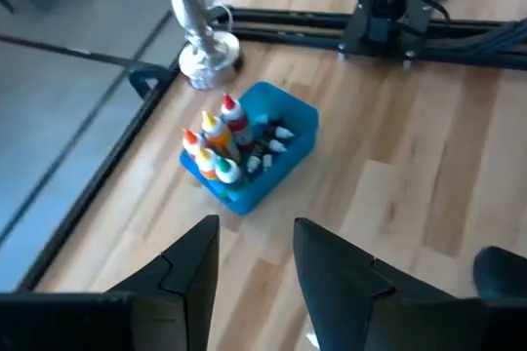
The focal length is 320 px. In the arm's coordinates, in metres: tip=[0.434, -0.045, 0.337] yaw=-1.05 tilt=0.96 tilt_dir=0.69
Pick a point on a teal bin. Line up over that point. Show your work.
Teal bin: at (251, 156)
Spot straight below the gripper: (306, 343)
Offset right in the image ≈ -0.052 m
Offset up in the image ≈ 0.266 m
Image right, in the arm's axes = (cos(yaw), sin(yaw)) = (cos(-1.05), sin(-1.05)) = (0.498, -0.867)
Image up, in the arm's axes = (-sin(yaw), cos(yaw)) = (0.867, 0.498)
Move = offset right × image right + offset up × image up = -0.052 × (0.498, -0.867) + 0.266 × (0.867, 0.498) = (0.205, 0.178) m
Target = tip + move = (0.434, -0.045) + (0.205, 0.178) = (0.639, 0.133) m
Distance to move = √(0.205² + 0.178²) = 0.271 m
Lined up already (within 0.02 m)? 0.271 ≥ 0.02, so no
